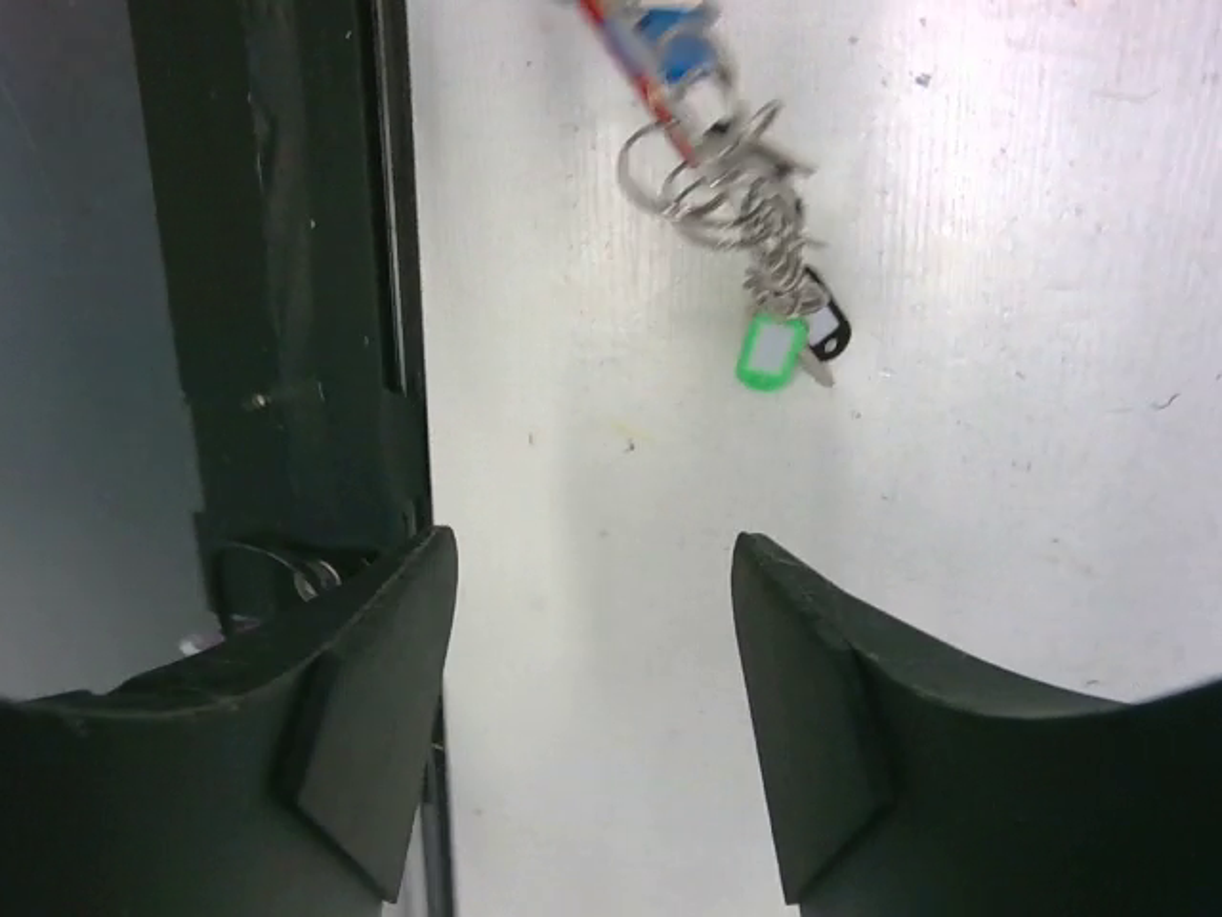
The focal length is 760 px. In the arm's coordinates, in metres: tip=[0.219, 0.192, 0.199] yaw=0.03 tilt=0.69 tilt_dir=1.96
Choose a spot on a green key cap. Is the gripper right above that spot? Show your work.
Green key cap: pixel (772, 352)
Going straight down, the gripper lands at: (721, 399)
Offset right in the image: about 0.022 m
Offset up in the image: about 0.022 m
Image right, in the arm's axes = (cos(yaw), sin(yaw)) = (cos(0.03), sin(0.03)) = (1.000, 0.030)
Image up, in the arm's axes = (-sin(yaw), cos(yaw)) = (-0.030, 1.000)
Move = offset right * image right + offset up * image up = 0.022 * (1.000, 0.030) + 0.022 * (-0.030, 1.000) = (0.021, 0.023) m
Goal = tip + move = (0.219, 0.192) + (0.021, 0.023) = (0.240, 0.215) m
Length of the move = sqrt(0.021^2 + 0.023^2) = 0.031 m
Lined up (within 0.02 m)? 0.031 >= 0.02, so no
